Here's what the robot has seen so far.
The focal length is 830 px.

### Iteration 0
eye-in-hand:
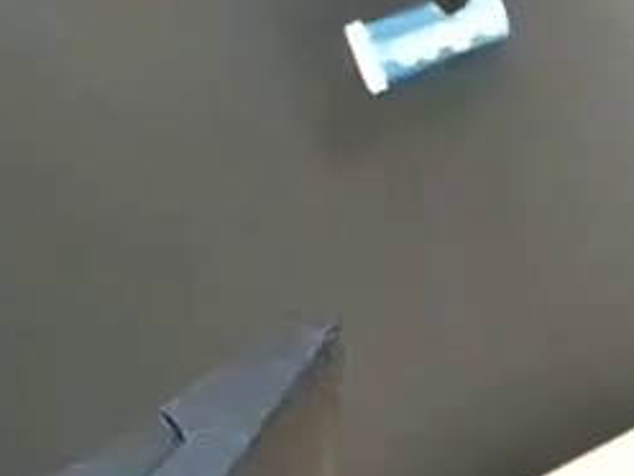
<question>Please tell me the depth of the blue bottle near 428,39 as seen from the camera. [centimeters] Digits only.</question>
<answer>32.8</answer>
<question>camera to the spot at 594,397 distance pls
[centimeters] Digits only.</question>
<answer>29.6</answer>
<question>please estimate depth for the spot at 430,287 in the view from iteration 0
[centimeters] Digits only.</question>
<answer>32.3</answer>
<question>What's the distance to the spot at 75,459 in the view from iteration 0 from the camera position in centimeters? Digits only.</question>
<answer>34.6</answer>

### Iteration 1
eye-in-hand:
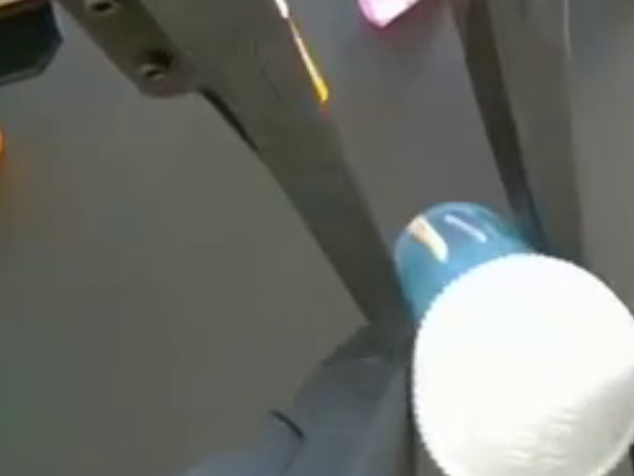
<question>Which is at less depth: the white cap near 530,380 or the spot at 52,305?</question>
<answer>white cap near 530,380</answer>
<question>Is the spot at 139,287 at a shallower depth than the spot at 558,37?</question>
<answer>no</answer>
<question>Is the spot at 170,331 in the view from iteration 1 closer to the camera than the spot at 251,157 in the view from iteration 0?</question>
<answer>no</answer>
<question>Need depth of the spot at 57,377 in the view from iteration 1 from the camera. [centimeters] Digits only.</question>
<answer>41.9</answer>
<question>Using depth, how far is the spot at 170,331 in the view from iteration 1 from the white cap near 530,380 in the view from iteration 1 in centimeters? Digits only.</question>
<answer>35.0</answer>
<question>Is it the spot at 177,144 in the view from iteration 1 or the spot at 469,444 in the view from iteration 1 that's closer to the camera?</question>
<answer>spot at 469,444 in the view from iteration 1</answer>
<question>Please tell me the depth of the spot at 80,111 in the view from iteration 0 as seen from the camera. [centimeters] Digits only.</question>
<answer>38.3</answer>
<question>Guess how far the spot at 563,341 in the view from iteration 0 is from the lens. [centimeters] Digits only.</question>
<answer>30.4</answer>
